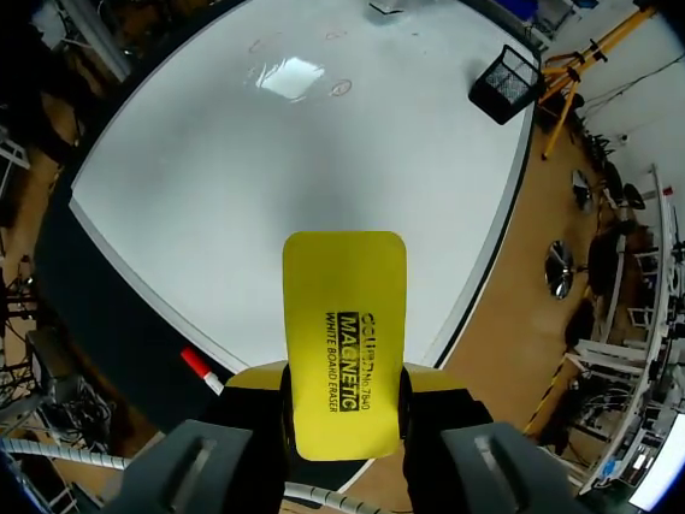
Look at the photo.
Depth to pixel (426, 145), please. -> 0.281 m
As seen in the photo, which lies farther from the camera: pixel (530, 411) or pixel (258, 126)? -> pixel (530, 411)
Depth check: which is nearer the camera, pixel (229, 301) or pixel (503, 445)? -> pixel (503, 445)
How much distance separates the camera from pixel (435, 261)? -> 0.270 m
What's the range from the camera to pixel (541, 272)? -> 1.181 m
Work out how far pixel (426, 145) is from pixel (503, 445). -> 0.310 m
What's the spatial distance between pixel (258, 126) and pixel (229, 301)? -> 0.201 m
